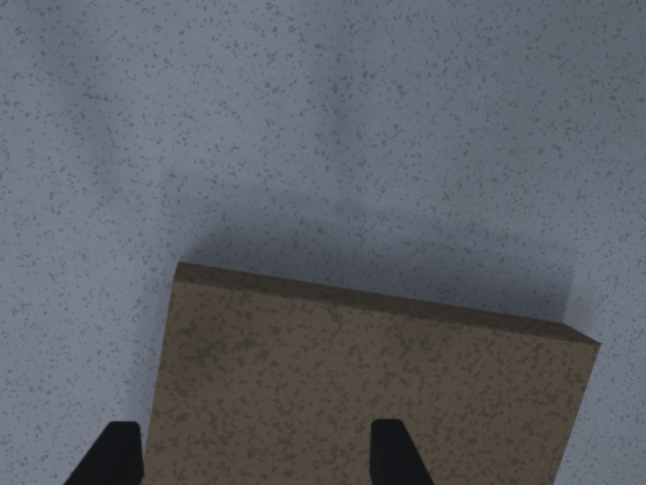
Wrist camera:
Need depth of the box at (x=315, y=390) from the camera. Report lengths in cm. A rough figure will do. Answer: 17 cm
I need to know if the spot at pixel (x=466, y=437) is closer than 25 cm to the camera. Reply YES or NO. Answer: YES
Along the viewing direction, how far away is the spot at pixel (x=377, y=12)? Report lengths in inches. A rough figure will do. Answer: 7 in
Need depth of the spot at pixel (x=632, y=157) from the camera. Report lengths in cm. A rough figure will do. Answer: 20 cm
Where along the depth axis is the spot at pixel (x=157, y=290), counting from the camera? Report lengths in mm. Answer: 177 mm
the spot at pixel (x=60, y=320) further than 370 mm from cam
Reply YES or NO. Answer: NO
